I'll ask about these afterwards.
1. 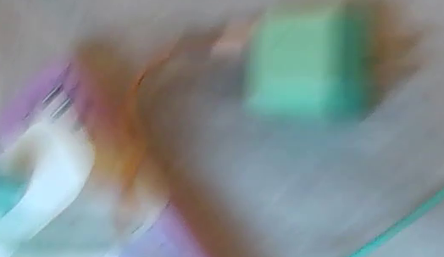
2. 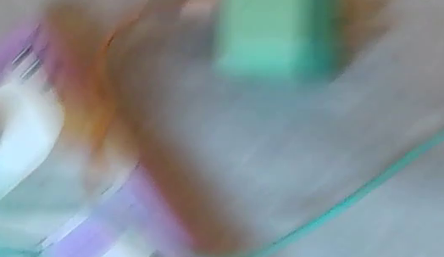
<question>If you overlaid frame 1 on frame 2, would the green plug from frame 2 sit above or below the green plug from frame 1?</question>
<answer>above</answer>
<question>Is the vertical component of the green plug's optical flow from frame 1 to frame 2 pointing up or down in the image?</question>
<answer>up</answer>
